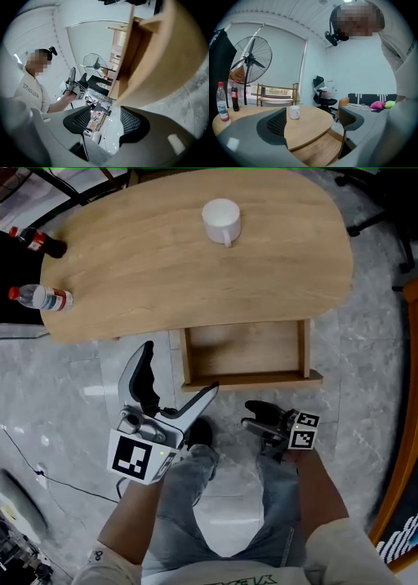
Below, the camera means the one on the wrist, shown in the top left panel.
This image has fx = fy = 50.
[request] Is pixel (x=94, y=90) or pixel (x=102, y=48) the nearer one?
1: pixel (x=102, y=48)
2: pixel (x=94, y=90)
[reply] 2: pixel (x=94, y=90)
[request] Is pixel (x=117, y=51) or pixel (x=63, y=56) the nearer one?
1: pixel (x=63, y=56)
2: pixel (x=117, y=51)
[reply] 2: pixel (x=117, y=51)
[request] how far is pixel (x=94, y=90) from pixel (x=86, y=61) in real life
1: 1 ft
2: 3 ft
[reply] 2: 3 ft
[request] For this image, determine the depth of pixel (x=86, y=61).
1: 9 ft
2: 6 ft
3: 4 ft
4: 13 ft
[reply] 3: 4 ft
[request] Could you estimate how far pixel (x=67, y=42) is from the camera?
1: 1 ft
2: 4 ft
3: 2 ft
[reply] 2: 4 ft
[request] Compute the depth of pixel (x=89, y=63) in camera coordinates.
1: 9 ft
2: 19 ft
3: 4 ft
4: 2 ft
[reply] 3: 4 ft
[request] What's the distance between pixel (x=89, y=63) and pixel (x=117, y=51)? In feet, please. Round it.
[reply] 3 ft
